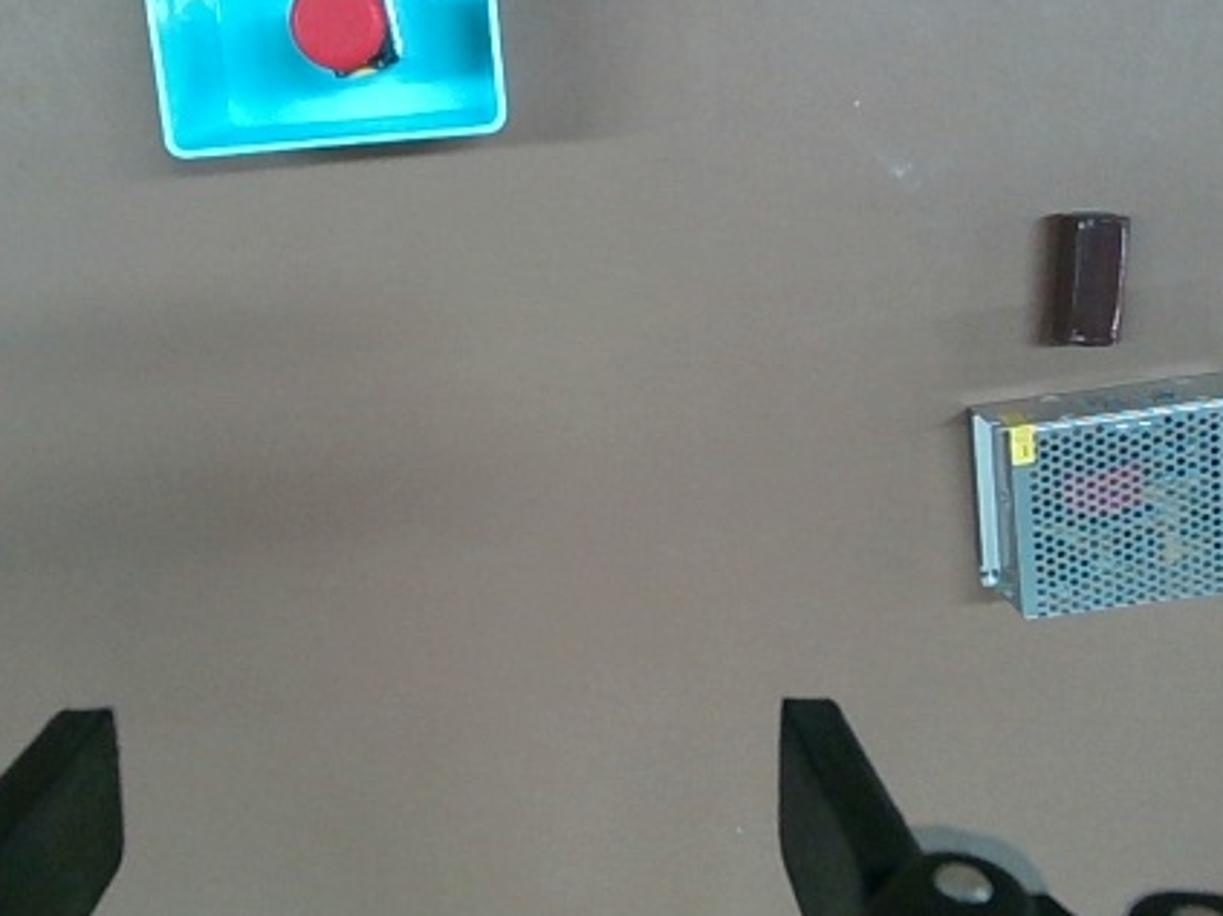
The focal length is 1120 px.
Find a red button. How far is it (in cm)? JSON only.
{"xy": [339, 13], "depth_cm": 45.4}
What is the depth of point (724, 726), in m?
0.59
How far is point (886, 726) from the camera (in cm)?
59.3
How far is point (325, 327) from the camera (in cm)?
55.6
